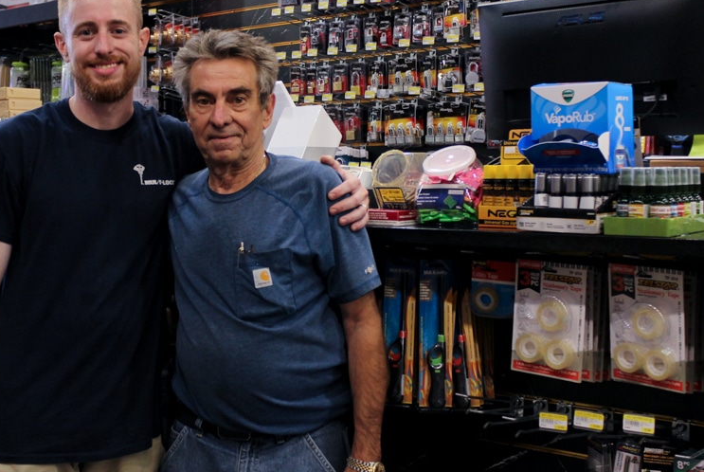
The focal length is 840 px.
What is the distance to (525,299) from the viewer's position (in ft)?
6.39

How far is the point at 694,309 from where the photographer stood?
181cm

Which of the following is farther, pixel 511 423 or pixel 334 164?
pixel 511 423

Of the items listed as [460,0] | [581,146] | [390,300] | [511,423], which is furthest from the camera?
[460,0]

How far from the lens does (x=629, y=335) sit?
1.85 metres

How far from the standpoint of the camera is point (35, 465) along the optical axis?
6.52ft

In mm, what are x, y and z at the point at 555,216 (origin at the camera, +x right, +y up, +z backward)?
(421, 41, -1774)

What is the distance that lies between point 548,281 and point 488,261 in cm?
17

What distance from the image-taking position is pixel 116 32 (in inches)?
77.5

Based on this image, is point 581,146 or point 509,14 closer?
point 581,146

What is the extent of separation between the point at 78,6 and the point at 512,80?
3.87ft

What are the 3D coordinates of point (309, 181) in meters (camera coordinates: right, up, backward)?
(-0.09, 0.12, -1.84)

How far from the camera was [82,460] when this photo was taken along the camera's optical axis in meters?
2.00

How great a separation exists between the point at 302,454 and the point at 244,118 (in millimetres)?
733

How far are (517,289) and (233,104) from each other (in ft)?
2.53

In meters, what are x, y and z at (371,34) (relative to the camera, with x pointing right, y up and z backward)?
(0.11, 1.09, -4.50)

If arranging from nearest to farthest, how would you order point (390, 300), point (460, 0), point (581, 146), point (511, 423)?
point (581, 146) < point (390, 300) < point (511, 423) < point (460, 0)

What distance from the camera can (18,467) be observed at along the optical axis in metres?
1.98

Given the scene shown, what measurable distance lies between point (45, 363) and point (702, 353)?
1480 millimetres

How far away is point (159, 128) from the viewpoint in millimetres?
2109

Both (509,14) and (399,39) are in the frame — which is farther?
(399,39)

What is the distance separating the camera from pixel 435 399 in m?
2.04

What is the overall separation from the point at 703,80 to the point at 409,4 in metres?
2.53
